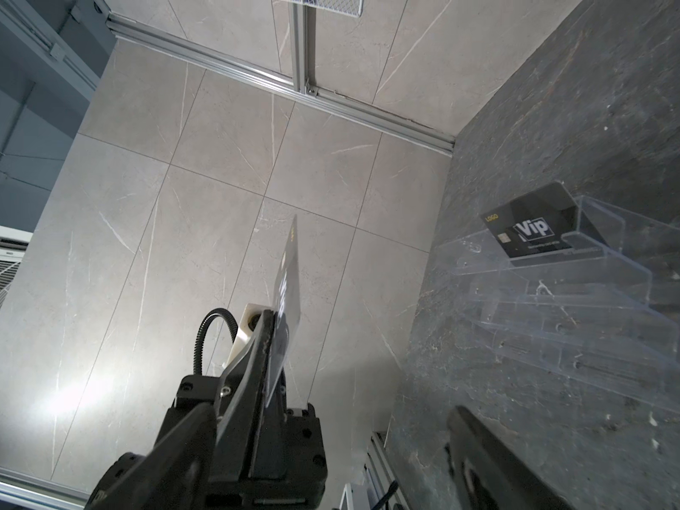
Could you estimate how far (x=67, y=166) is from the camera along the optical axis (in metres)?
0.684

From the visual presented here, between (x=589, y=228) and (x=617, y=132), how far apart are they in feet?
0.589

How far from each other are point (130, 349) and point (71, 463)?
9.90 inches

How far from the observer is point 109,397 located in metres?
0.637

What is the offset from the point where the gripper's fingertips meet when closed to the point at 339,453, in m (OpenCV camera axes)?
(0.001, 0.396, 0.592)

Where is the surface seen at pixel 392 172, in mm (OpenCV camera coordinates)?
(139, -210, 779)

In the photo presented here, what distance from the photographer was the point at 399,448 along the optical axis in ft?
1.776

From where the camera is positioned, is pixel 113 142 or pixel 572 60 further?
pixel 113 142

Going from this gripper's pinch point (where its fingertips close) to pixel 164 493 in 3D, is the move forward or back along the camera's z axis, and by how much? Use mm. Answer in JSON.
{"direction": "back", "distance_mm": 29}

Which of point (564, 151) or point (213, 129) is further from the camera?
point (213, 129)

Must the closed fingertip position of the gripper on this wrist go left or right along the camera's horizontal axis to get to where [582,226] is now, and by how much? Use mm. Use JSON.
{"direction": "right", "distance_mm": 153}

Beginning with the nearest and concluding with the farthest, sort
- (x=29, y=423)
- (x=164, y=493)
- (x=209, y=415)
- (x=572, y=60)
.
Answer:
(x=164, y=493) → (x=209, y=415) → (x=572, y=60) → (x=29, y=423)

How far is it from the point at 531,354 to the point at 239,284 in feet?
1.974

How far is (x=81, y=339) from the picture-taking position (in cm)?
64.4

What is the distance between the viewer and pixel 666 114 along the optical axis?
24.4 centimetres

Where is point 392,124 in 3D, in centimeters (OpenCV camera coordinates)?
(13.9, -32.8, 77.3)

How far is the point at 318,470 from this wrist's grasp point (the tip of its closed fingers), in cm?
9.8

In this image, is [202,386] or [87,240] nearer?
[202,386]

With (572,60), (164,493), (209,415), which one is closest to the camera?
(164,493)

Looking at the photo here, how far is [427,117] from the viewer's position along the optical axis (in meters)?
0.739

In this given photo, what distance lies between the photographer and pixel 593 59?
34.1 cm

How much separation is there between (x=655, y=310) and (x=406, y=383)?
17.31 inches

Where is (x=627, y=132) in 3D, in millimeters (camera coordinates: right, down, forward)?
(266, -106, 272)

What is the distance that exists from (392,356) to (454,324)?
0.949 feet

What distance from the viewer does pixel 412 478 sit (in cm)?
46.4

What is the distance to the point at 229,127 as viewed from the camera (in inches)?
29.22

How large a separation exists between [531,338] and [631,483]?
131 mm
